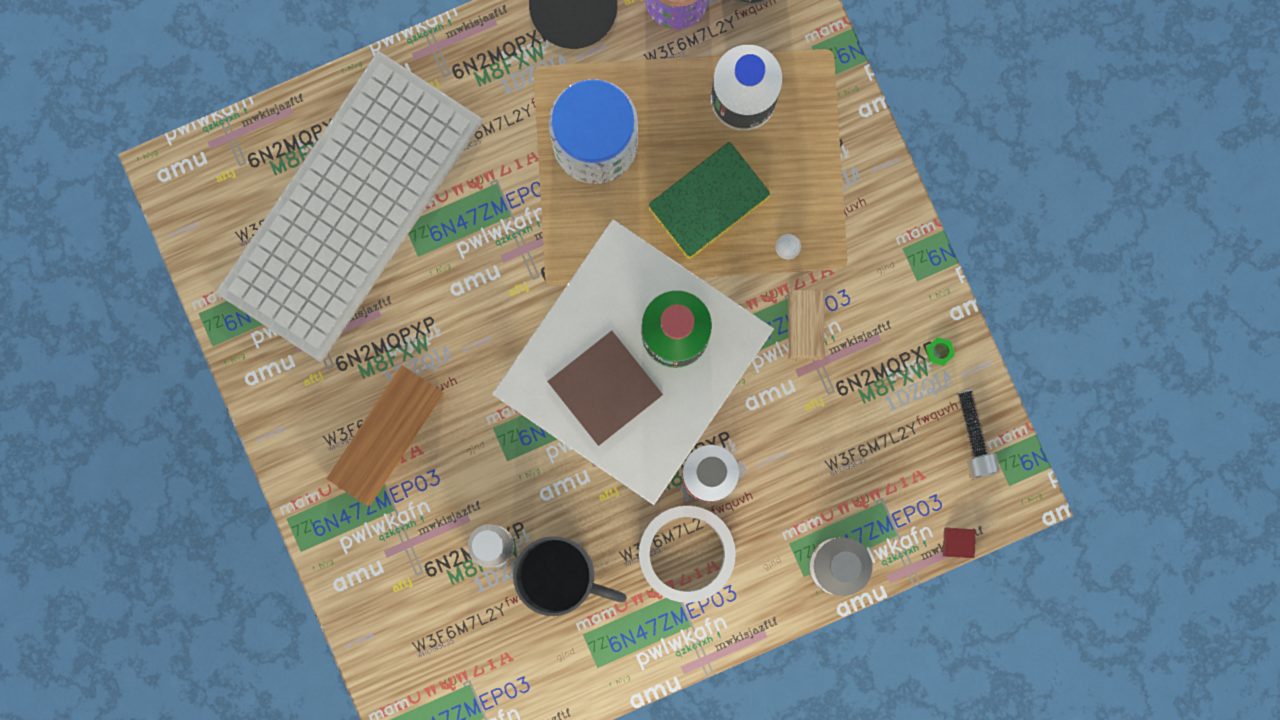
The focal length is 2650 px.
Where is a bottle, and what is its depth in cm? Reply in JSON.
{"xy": [710, 473], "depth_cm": 259.1}
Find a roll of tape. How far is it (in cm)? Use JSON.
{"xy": [723, 537], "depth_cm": 266.0}
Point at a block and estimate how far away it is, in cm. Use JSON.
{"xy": [385, 435], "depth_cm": 267.2}
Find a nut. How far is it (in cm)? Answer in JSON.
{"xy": [948, 347], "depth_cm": 270.9}
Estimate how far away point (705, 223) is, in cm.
270.1
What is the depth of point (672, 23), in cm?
271.3
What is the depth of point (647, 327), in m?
2.418
